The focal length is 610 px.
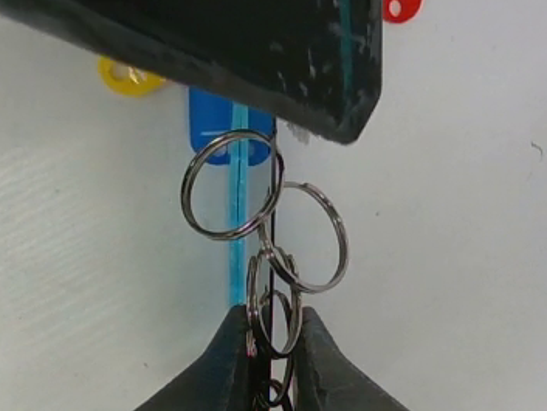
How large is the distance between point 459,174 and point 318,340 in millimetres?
173

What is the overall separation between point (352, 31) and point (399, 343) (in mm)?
194

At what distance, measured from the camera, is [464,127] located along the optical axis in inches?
10.39

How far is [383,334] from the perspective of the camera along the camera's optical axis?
0.863 ft

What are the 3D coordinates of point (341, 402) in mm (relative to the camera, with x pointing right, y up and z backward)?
(10, -28, -85)

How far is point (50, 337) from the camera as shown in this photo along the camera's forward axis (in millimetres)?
215

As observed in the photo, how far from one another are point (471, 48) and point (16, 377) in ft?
0.730

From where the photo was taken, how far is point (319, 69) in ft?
0.323

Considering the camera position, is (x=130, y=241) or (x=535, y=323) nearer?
(x=130, y=241)

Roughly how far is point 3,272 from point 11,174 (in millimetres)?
34

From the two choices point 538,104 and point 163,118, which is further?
point 538,104

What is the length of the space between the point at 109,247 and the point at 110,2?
0.162 metres

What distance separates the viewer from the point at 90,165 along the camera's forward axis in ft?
0.697

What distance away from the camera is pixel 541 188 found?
283 mm

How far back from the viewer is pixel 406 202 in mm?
259

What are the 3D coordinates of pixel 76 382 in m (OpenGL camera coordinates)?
(-0.073, -0.065, -0.220)

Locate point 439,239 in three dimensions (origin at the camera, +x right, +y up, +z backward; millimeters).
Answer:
(74, -15, -267)

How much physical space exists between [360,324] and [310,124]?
0.559ft

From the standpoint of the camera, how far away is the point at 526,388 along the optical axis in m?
0.298

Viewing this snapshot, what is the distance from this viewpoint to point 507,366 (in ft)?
0.956

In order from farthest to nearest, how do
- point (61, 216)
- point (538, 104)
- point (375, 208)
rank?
point (538, 104)
point (375, 208)
point (61, 216)

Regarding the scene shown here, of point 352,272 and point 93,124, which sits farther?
point 352,272

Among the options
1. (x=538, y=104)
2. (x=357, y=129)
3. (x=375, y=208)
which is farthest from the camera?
(x=538, y=104)
